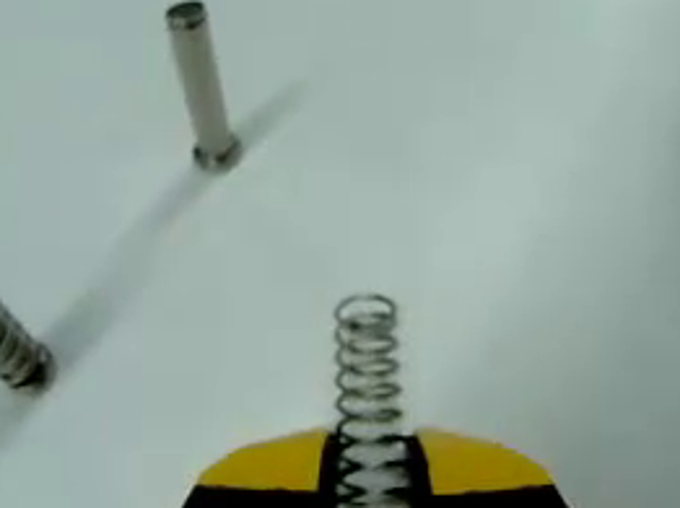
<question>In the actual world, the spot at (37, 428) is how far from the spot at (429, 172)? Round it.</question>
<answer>14 cm</answer>
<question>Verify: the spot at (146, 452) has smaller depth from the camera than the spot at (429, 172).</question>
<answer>yes</answer>
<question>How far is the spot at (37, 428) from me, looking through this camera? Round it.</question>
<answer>13 cm</answer>
